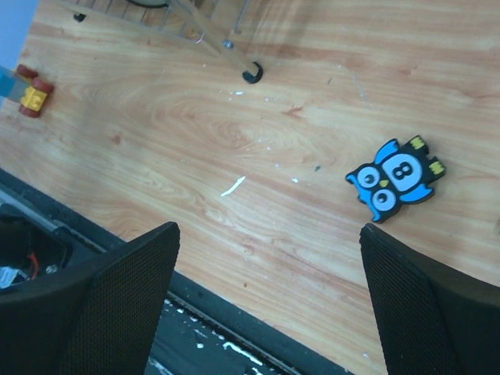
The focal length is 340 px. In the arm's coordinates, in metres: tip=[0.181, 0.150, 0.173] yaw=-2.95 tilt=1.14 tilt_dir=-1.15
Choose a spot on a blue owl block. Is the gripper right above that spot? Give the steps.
Blue owl block: at (391, 180)
Where the gripper would land: (358, 245)
Error right in the image ≈ 0.034 m
Error up in the image ≈ 0.050 m
Image right, in the arm's axes = (cos(yaw), sin(yaw)) = (cos(-2.95), sin(-2.95)) = (-0.982, -0.190)
Image up, in the arm's axes = (-sin(yaw), cos(yaw)) = (0.190, -0.982)
Move = error right × image right + error up × image up = 0.034 × (-0.982, -0.190) + 0.050 × (0.190, -0.982) = (-0.024, -0.056) m
Target = tip + move = (0.181, 0.150) + (-0.024, -0.056) = (0.157, 0.094) m
Length of the move = √((-0.024)² + (-0.056)²) = 0.061 m
Lined up (within 0.02 m)? 0.061 ≥ 0.02, so no
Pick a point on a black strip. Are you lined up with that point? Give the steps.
Black strip: at (222, 319)
Where the gripper would land: (358, 245)
Error right in the image ≈ -0.143 m
Error up in the image ≈ -0.073 m
Image right, in the arm's axes = (cos(yaw), sin(yaw)) = (cos(-2.95), sin(-2.95)) = (-0.982, -0.190)
Image up, in the arm's axes = (-sin(yaw), cos(yaw)) = (0.190, -0.982)
Move = error right × image right + error up × image up = -0.143 × (-0.982, -0.190) + (-0.073) × (0.190, -0.982) = (0.127, 0.099) m
Target = tip + move = (0.181, 0.150) + (0.127, 0.099) = (0.308, 0.249) m
Length of the move = √(0.127² + 0.099²) = 0.161 m
Lined up (within 0.02 m)? 0.161 ≥ 0.02, so no
